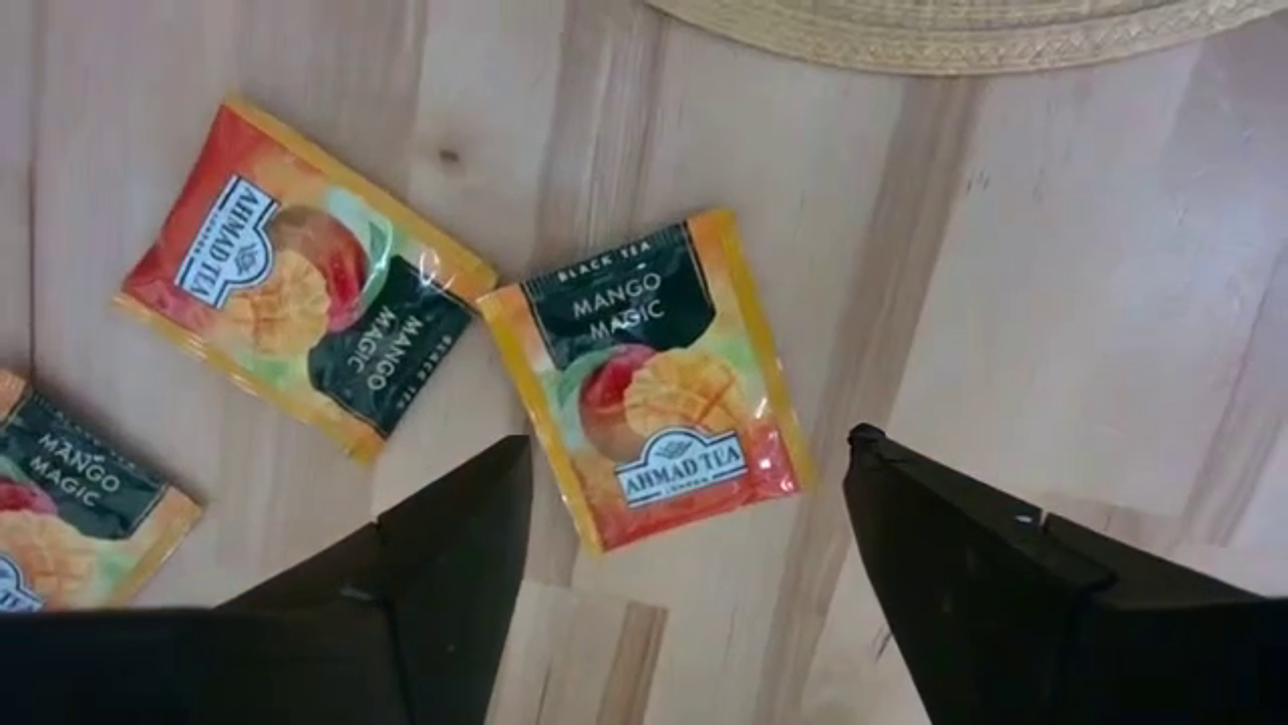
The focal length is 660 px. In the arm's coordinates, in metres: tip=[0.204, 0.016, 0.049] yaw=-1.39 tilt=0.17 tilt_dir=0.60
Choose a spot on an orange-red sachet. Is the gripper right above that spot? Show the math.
Orange-red sachet: at (645, 379)
Where the gripper would land: (697, 382)
Gap right in the picture ~ -0.013 m
Gap up in the picture ~ 0.000 m
Picture right, in the arm's axes = (cos(yaw), sin(yaw)) = (cos(-1.39), sin(-1.39)) = (0.180, -0.984)
Picture up, in the arm's axes = (-sin(yaw), cos(yaw)) = (0.984, 0.180)
Move = gap right * picture right + gap up * picture up = -0.013 * (0.180, -0.984) + 0.000 * (0.984, 0.180) = (-0.002, 0.013) m
New position = tip + move = (0.204, 0.016) + (-0.002, 0.013) = (0.202, 0.029) m
Distance to move = sqrt((-0.002)**2 + 0.013**2) = 0.013 m
Lined up (within 0.02 m)? 0.013 < 0.02, so yes
